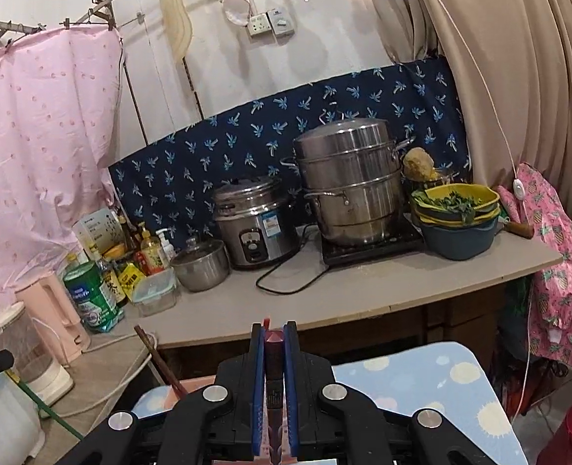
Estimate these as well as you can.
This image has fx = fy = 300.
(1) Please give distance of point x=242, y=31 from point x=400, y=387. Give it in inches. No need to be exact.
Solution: About 52 inches.
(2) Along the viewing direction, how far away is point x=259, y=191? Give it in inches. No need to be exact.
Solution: About 36 inches.
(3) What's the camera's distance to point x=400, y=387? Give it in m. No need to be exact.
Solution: About 0.43 metres.
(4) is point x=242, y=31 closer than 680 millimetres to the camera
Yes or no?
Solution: No.
